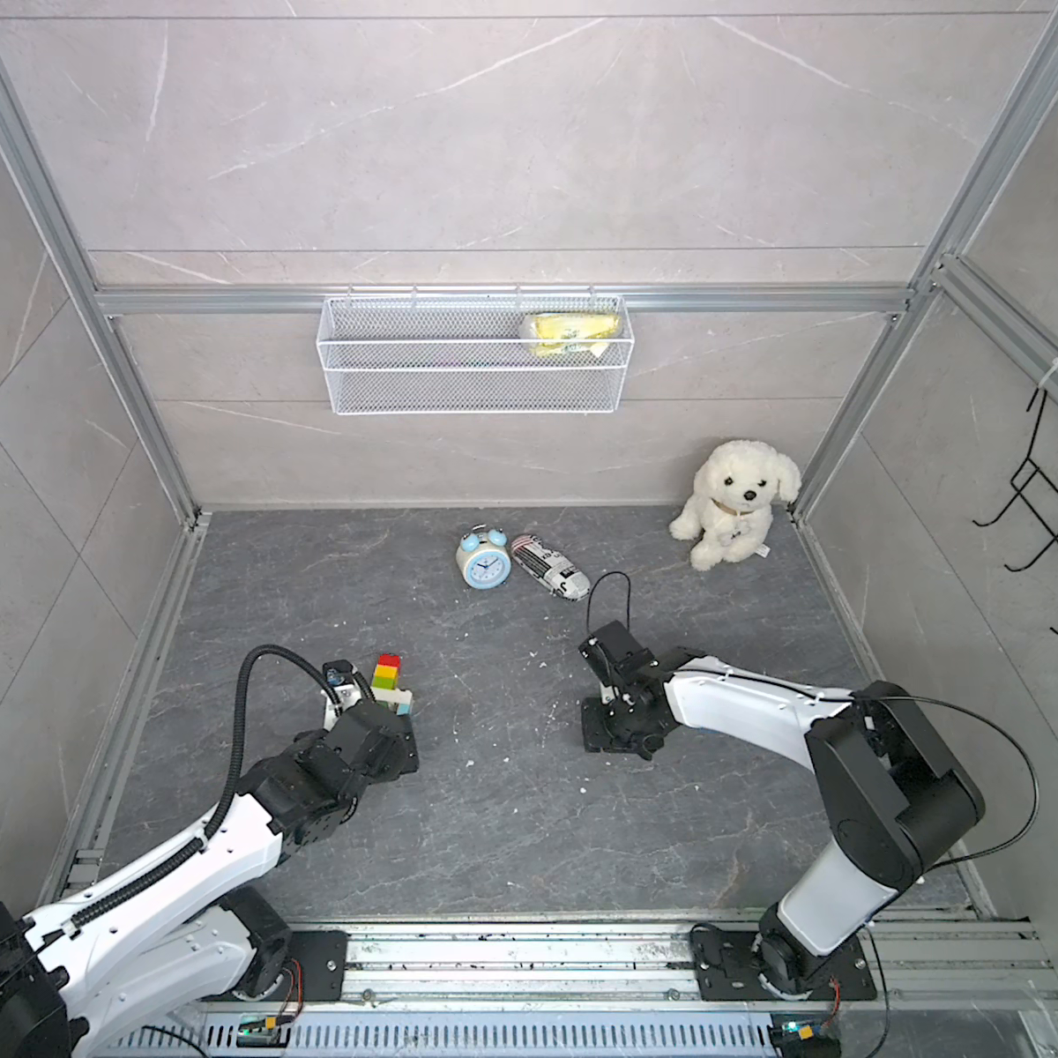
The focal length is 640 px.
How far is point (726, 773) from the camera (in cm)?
90.9
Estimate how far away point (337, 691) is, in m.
0.727
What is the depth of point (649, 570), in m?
1.143
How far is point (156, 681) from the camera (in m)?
1.009
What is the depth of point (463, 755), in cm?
92.0
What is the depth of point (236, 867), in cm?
51.5
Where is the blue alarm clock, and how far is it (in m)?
(484, 558), 1.061 m
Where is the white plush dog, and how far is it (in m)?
(726, 511), 1.059 m
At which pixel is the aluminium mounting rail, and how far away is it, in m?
(613, 968), 0.761 m
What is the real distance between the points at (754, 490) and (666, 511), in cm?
22.6
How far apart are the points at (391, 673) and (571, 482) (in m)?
0.523
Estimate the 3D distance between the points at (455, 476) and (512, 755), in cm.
53.2
